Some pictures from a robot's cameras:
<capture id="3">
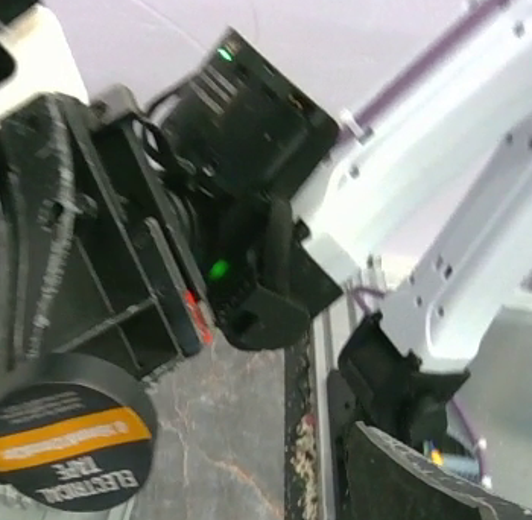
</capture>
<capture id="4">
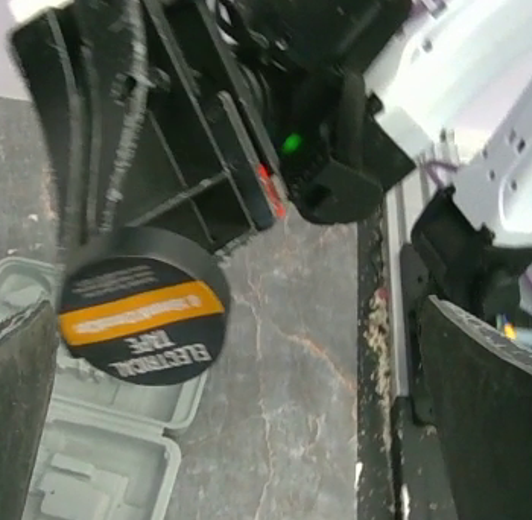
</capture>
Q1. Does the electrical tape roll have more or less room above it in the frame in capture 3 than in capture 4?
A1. more

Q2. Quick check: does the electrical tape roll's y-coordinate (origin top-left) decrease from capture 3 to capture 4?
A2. yes

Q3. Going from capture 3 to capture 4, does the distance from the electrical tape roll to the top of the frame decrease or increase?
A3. decrease

